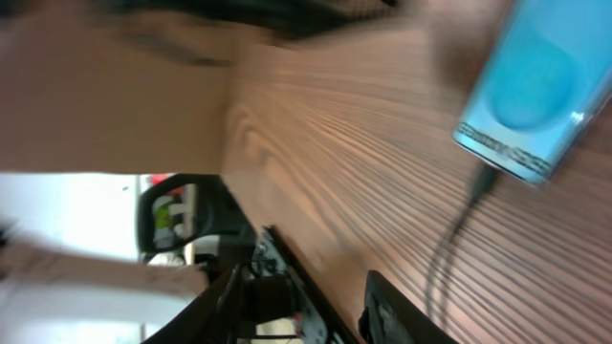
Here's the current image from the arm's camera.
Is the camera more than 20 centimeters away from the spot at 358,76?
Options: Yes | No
Yes
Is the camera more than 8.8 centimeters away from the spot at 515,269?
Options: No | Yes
Yes
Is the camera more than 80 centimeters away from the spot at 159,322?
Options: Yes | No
No
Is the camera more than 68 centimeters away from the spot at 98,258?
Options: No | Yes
No
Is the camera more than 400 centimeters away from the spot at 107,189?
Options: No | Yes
No
